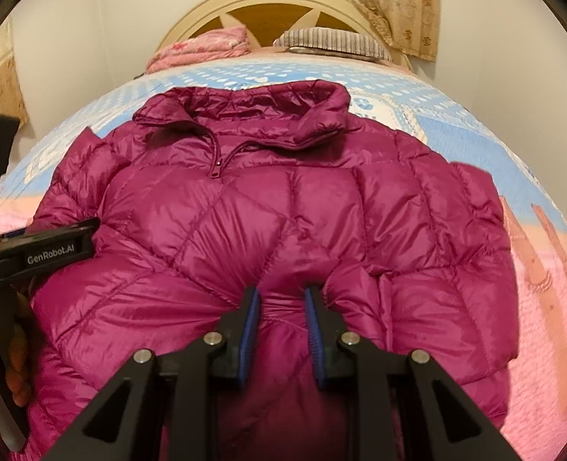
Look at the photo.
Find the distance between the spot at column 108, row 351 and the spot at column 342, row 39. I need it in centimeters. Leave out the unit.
136.8
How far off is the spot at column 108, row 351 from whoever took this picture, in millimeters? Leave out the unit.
72
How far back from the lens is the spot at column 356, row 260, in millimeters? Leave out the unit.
117
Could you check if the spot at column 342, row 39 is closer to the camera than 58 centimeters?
No
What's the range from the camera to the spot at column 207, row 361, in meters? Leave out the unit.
0.062
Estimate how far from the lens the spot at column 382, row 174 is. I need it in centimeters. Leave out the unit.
14.6
